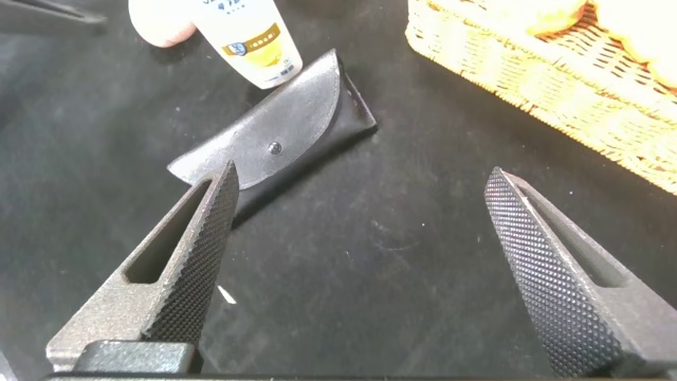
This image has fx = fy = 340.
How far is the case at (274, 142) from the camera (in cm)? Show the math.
True span ≈ 6.0 cm
Edges: (251, 109), (294, 170)
Apparent span = √((294 - 251)² + (170 - 109)²) = 75 px
Distance from the camera = focal length × true span / apparent span = 340 × 6.0 / 75 = 27.2 cm
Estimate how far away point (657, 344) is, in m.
0.068
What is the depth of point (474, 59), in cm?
26.1
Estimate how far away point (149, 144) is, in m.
0.343
